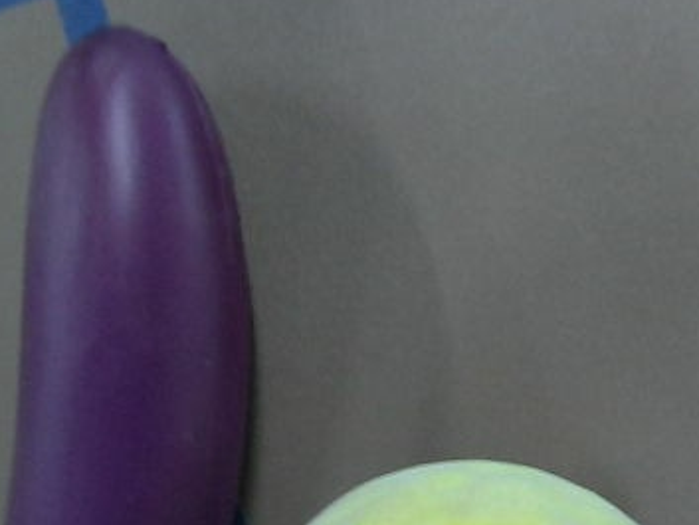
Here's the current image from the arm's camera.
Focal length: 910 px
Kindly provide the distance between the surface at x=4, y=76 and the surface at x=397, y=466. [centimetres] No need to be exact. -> About 12 cm
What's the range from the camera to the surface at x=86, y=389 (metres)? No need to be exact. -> About 0.16 m
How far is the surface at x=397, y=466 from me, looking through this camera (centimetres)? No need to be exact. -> About 19 cm
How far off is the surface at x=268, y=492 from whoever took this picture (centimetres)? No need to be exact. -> About 19 cm
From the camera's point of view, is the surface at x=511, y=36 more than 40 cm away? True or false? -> False
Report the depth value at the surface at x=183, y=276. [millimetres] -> About 164 mm
